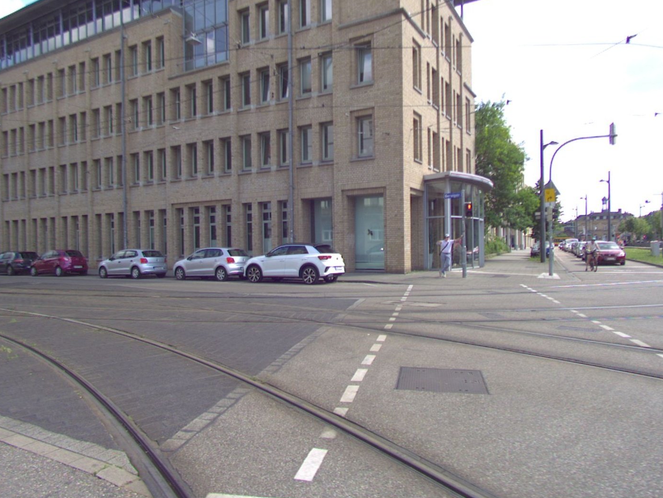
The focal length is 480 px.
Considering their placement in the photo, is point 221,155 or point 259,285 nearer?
point 259,285

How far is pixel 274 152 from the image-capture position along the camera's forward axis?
948 inches

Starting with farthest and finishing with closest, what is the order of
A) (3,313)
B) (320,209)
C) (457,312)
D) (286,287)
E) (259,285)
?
(320,209) → (259,285) → (286,287) → (3,313) → (457,312)

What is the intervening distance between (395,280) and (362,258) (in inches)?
173

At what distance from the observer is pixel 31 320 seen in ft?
31.6

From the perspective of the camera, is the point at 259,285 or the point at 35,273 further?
the point at 35,273

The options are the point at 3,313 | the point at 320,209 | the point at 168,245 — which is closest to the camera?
the point at 3,313

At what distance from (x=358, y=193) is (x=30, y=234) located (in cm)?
2701

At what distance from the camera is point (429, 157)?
24479mm

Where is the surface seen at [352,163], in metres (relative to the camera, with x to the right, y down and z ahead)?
(0.94, -3.80, 21.78)

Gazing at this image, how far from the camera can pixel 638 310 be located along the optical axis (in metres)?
10.1

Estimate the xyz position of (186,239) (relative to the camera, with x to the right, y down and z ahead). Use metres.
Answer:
(-8.31, -0.53, 27.13)

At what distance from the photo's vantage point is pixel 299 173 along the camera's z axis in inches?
918

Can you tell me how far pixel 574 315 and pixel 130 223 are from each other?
26.6 meters

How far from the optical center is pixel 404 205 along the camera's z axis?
2063cm

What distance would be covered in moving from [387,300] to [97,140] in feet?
86.8

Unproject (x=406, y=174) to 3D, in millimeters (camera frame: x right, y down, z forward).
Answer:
(3323, -3160, 20947)

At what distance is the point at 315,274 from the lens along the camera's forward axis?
1763cm

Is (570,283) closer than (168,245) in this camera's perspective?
Yes

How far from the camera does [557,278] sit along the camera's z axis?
1905cm

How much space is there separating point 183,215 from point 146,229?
138 inches

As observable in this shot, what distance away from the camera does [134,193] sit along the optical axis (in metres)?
29.2

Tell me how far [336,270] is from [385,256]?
16.8 ft
